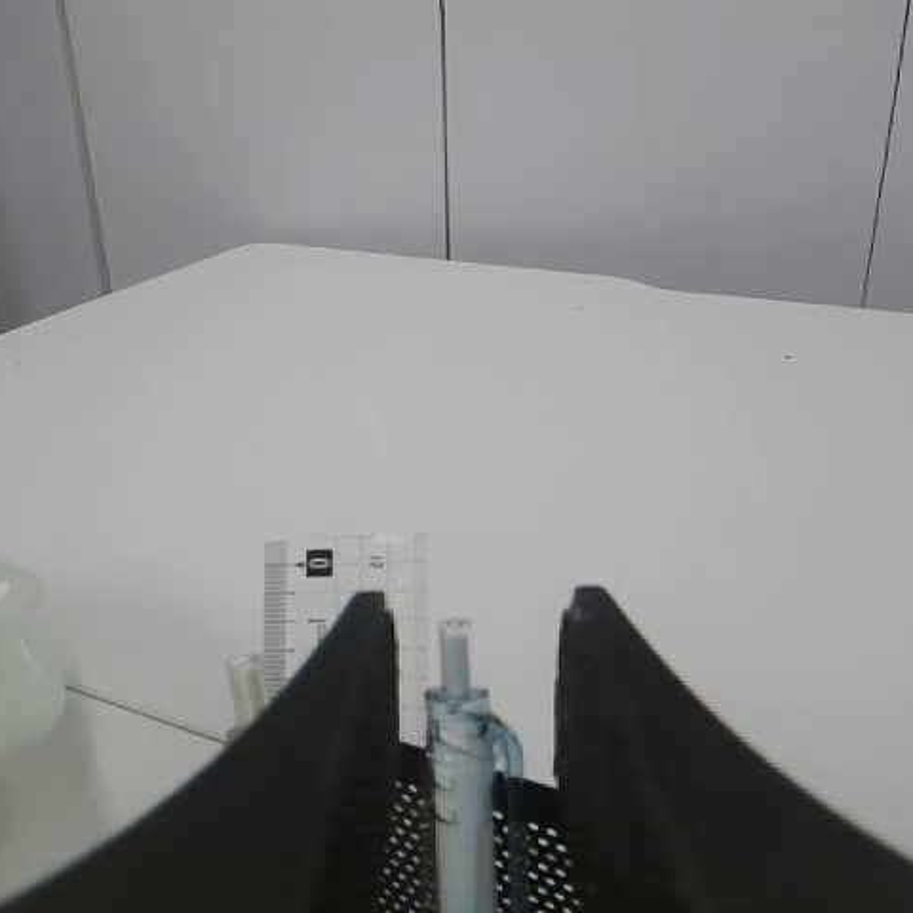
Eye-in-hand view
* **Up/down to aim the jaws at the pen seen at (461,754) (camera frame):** down
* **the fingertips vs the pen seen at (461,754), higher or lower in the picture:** higher
